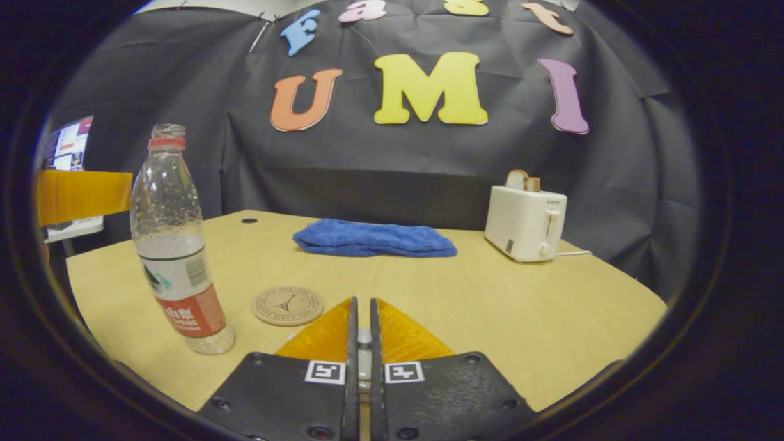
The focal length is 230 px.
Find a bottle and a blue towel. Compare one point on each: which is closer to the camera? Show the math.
Bottle: at (164, 211), depth ~ 11.3 cm
Blue towel: at (331, 237), depth ~ 50.2 cm
Depths: 11.3 < 50.2
Answer: bottle
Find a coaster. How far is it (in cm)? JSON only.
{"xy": [288, 306], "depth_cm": 25.1}
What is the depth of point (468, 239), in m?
0.566
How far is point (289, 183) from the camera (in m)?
0.814
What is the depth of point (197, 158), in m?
0.741
